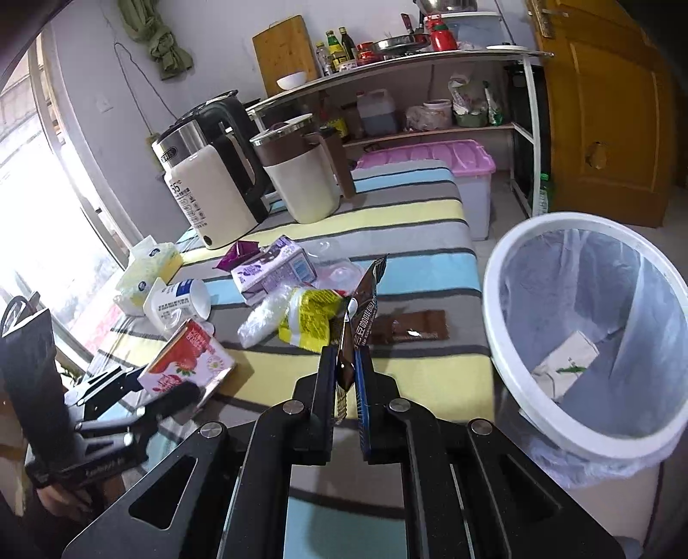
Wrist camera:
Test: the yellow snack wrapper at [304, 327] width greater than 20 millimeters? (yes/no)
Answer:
yes
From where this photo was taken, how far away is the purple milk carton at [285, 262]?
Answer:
23.3 centimeters
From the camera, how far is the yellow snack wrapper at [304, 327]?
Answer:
19.8 centimeters
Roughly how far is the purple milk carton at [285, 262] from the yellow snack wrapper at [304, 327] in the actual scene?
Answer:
6.7 centimeters
